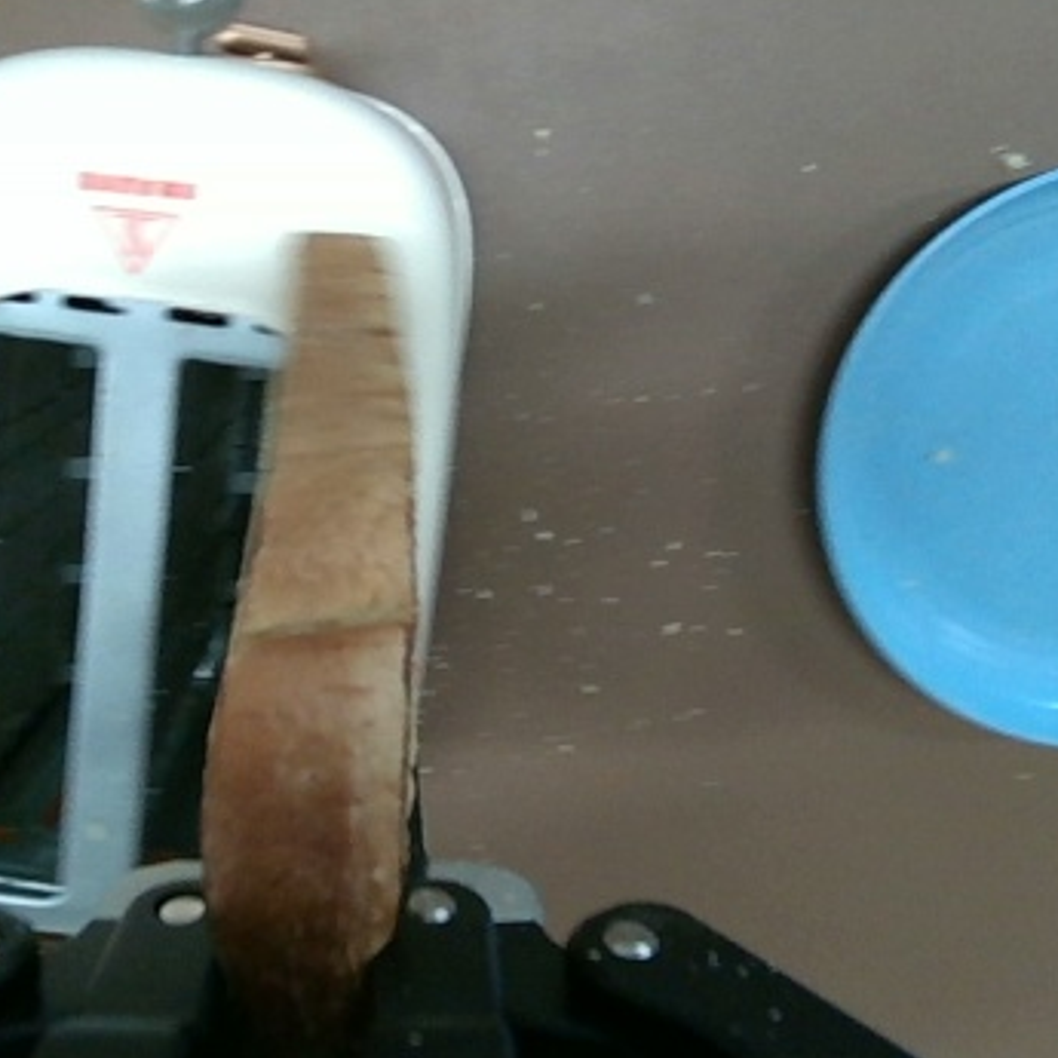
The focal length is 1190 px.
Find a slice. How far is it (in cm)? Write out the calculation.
Position in the image: (323, 657)
Edges: (229, 655), (416, 667)
Size in pixels = √((416 − 229)² + (667 − 655)²) = 187 px
Real size ≈ 1.8 cm
Depth = focal length × real size ÷ size in pixels = 1190 × 1.8 ÷ 187 = 11.5 cm
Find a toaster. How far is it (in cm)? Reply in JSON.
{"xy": [157, 507], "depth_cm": 25.3}
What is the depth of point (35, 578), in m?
0.266
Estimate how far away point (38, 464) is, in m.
0.260
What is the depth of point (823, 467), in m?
0.383
